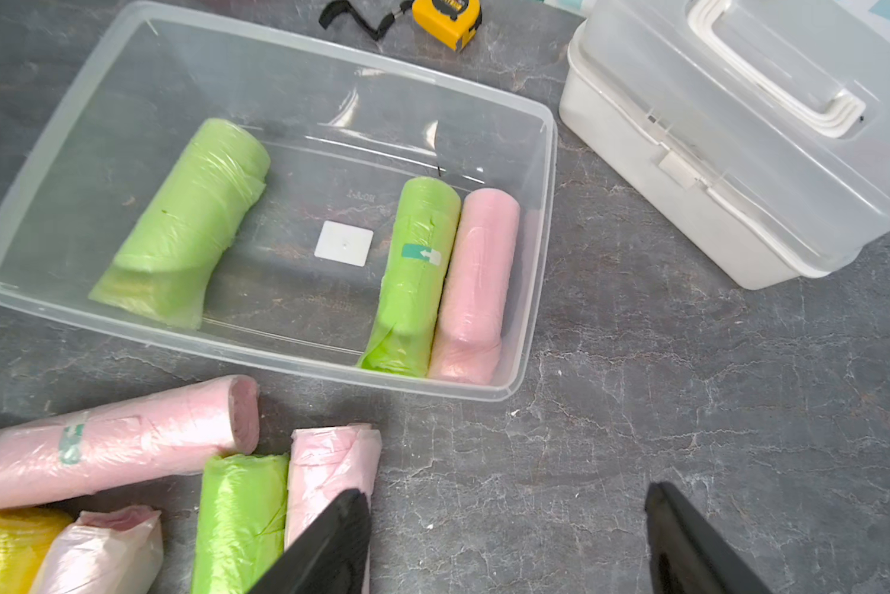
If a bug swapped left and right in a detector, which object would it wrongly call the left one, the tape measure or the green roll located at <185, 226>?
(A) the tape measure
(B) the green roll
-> A
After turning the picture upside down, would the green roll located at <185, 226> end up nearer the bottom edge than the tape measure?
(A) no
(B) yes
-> A
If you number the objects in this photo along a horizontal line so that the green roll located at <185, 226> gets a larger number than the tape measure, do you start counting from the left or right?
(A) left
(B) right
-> B
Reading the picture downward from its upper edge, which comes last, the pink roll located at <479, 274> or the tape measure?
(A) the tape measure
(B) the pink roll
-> B
